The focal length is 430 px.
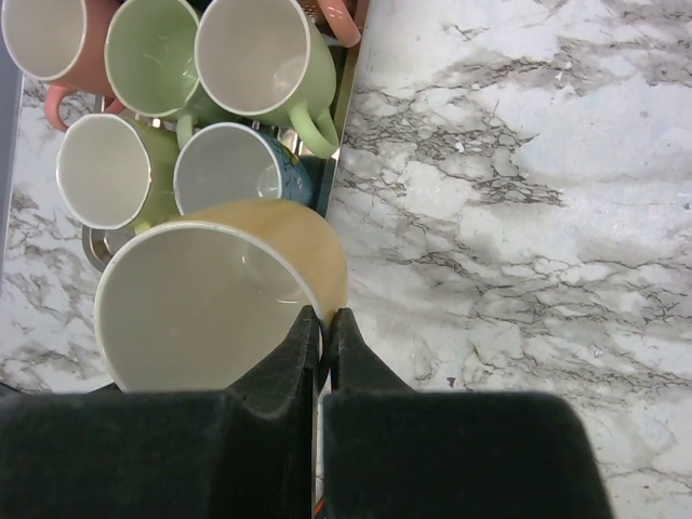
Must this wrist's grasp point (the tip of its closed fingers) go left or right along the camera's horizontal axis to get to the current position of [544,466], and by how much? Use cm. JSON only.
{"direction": "right", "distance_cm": 2.0}

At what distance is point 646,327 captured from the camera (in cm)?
31.9

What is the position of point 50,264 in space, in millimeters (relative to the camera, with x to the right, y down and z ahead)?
(-336, 2, 471)

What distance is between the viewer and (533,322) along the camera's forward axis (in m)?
0.341

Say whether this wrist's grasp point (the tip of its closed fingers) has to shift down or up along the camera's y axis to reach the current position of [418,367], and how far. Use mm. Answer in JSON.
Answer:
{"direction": "down", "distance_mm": 72}

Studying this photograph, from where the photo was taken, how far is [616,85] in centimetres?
30.5

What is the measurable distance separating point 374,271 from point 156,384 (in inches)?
9.31

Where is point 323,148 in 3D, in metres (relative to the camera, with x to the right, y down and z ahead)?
(-0.017, -0.077, 0.288)

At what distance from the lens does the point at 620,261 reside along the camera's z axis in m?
0.318

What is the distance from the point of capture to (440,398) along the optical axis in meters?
0.034

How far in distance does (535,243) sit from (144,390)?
291 mm

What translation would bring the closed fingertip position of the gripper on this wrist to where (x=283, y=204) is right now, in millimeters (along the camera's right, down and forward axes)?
(-21, -43, 23)

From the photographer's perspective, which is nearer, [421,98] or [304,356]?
[304,356]

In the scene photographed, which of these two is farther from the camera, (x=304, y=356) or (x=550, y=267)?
(x=550, y=267)

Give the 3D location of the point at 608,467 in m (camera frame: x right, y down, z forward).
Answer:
(0.209, 0.166, 0.339)

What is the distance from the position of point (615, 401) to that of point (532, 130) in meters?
0.223

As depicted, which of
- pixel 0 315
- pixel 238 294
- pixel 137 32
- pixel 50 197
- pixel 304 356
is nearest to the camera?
pixel 304 356

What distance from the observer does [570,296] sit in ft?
1.085

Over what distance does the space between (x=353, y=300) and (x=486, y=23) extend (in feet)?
0.810

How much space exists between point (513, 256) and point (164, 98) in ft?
1.045

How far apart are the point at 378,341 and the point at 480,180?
162 mm

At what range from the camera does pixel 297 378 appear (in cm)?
8.5

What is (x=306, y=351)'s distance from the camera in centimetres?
10.2

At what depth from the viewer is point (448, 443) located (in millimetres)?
32

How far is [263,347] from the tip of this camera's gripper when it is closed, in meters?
0.062

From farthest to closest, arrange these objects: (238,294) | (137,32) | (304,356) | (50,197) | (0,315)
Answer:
(0,315), (50,197), (137,32), (238,294), (304,356)
